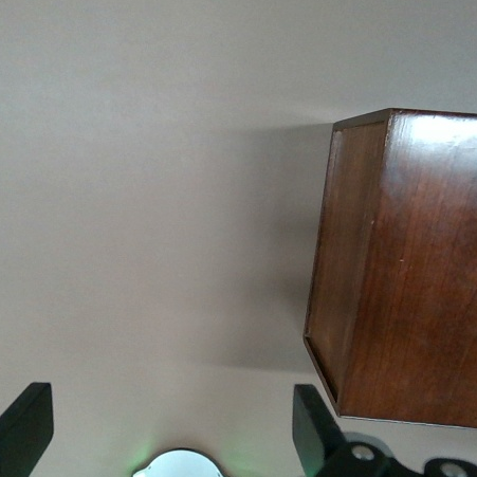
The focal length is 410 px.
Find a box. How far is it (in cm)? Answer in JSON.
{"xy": [439, 269], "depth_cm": 43.0}
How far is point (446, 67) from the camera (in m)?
0.576
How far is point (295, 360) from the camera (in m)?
0.690
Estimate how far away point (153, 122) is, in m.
0.615
